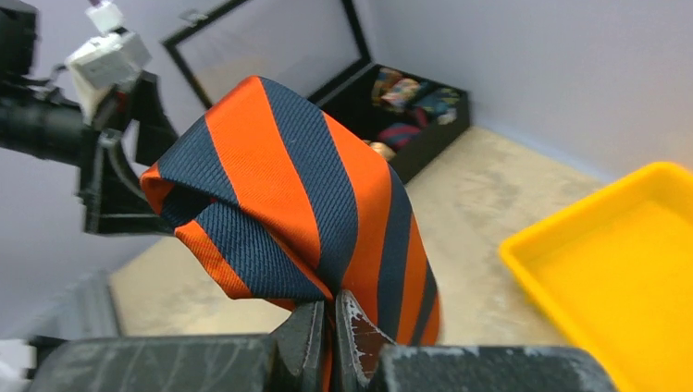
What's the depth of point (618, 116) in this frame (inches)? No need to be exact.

about 20 inches

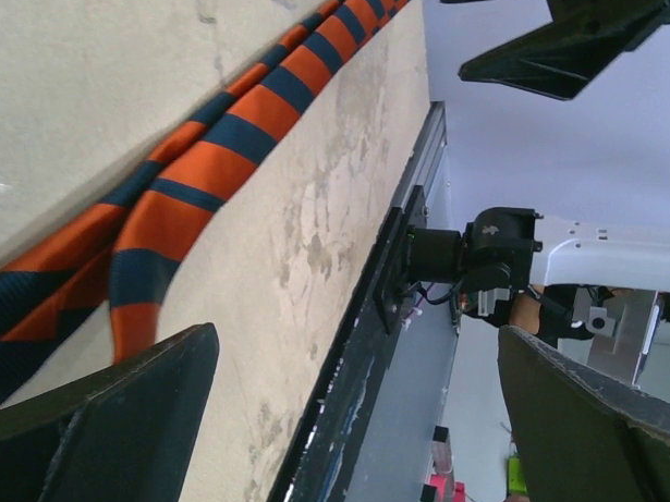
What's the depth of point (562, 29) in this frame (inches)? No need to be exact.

about 10 inches

